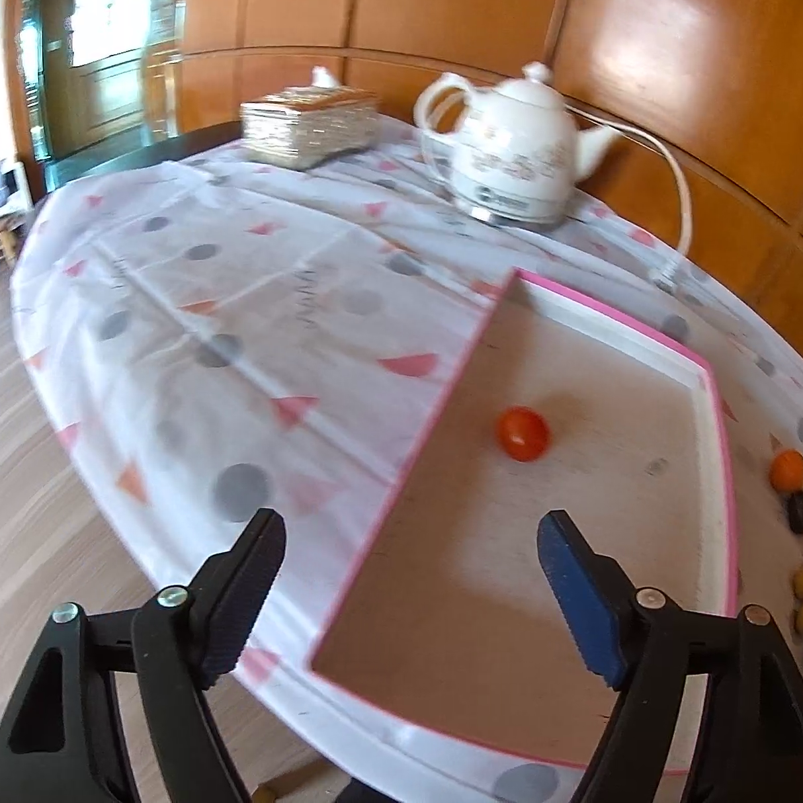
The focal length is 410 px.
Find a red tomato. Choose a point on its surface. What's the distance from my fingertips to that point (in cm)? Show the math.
Where the fingertips would meet: at (409, 509), depth ≈ 13.1 cm
Red tomato: at (523, 433), depth ≈ 20.4 cm
Ahead = object depth − fingertip depth = 20.4 − 13.1 = 7.3 cm
Right of the fingertips ≈ 5.9 cm
Down from the fingertips ≈ -1.9 cm
Total distance = √(ahead² + right² + down²) = √(7.3² + 5.9² + (-1.9)²) = 9.6 cm
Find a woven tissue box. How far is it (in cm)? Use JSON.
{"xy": [308, 119], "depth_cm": 41.4}
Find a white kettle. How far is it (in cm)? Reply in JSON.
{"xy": [513, 149], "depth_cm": 35.4}
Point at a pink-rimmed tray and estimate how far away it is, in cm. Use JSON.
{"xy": [721, 446], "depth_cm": 21.6}
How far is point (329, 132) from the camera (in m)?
0.46
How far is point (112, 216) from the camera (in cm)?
34.8
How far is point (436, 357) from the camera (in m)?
0.27
